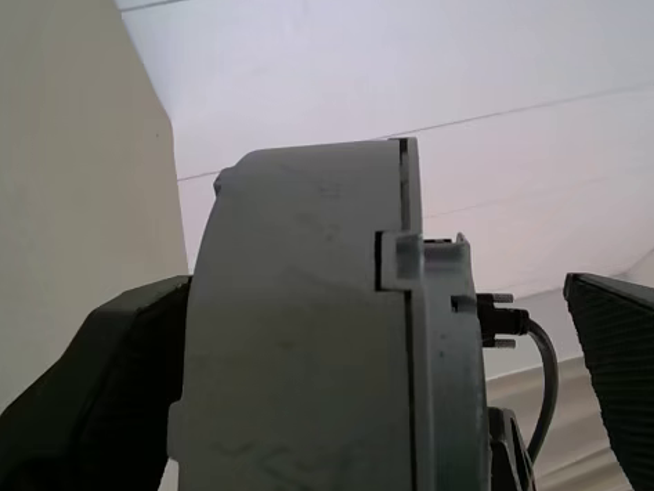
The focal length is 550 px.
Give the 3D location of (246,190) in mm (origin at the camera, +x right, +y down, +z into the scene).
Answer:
(-14, -9, 93)

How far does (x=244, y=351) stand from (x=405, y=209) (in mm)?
34

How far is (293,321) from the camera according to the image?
2.93 inches

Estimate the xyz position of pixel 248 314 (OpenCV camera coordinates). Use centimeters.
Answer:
(-1.1, 1.0, 7.5)

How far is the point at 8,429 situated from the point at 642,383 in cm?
8.2

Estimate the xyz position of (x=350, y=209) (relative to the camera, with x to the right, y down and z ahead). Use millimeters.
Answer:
(4, -6, 88)

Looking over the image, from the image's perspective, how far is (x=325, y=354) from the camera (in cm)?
7.2

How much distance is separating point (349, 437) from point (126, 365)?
1.22 inches

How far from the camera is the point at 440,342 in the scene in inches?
3.19

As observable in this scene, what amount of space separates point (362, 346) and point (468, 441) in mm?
18

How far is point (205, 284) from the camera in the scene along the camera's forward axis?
78 millimetres

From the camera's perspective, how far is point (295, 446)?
0.221 ft

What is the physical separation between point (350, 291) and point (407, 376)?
0.01 meters

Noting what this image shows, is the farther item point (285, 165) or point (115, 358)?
point (285, 165)

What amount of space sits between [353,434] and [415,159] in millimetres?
50

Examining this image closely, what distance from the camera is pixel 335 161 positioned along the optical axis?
3.82 inches

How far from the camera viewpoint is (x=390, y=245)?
81 mm

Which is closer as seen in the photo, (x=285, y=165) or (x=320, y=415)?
(x=320, y=415)

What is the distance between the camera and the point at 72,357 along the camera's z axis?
0.07 m

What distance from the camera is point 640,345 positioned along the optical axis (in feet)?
0.25
